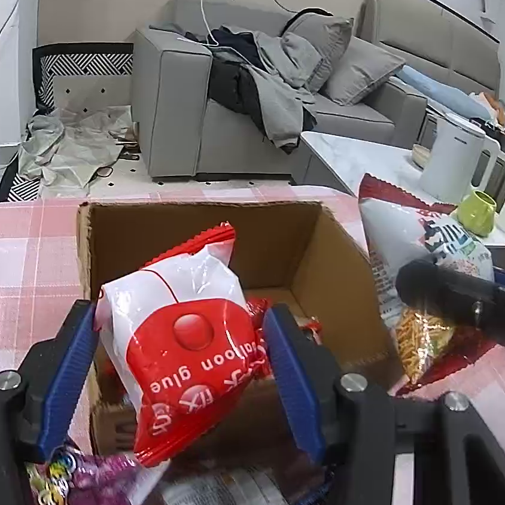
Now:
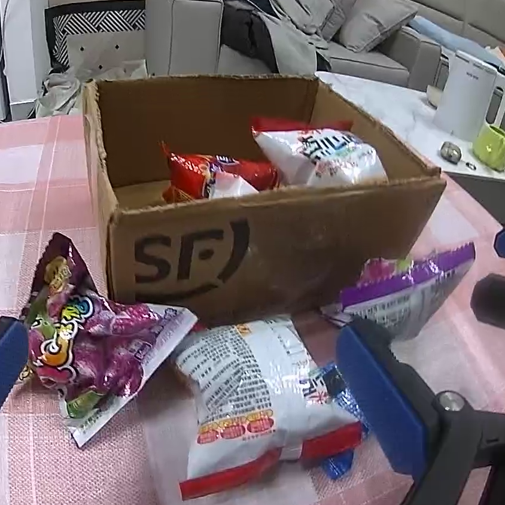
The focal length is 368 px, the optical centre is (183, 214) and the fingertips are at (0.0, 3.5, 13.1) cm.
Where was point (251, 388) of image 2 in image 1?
out of view
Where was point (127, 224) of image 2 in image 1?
[108, 415]
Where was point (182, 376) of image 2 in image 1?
out of view
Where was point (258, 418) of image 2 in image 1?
out of view
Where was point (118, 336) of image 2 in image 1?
[104, 484]
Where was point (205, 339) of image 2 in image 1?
[194, 487]
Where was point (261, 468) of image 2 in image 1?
out of view
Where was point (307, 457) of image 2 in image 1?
out of view
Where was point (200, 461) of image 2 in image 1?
out of view
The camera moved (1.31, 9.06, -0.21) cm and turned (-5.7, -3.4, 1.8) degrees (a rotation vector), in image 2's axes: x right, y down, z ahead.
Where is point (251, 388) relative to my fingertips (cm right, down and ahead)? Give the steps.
In image 1: out of view, so can't triangulate
Estimated depth ≈ 18.7 cm
Right of the camera ≈ 3.8 cm
Down from the camera ≈ 9.8 cm
From the fingertips = (right, down, depth) − fingertips = (3.8, 9.8, 18.7) − (0.0, 3.5, 13.1) = (3.8, 6.3, 5.6) cm
Between the fingers? no
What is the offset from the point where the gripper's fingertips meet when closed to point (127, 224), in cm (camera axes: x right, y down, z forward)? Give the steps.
In image 1: (108, 415)
Lens distortion: too large to triangulate
Estimated depth ≈ 19.0 cm
Right of the camera = (x − centre x) × depth / focal length = (127 − 183) × 19.0 / 368 = -2.9 cm
Down from the camera = (y − centre y) × depth / focal length = (224 − 214) × 19.0 / 368 = 0.5 cm
From the fingertips = (right, down, depth) − fingertips = (-2.9, 0.5, 19.0) − (0.0, 3.5, 13.1) = (-2.9, -3.0, 5.9) cm
Between the fingers? no
